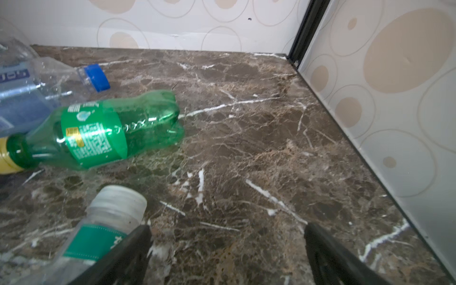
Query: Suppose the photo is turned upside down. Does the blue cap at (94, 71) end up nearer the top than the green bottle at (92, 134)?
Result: no
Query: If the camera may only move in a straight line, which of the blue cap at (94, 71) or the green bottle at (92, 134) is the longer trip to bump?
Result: the blue cap
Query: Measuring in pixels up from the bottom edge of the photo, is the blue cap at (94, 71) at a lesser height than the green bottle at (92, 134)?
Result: no
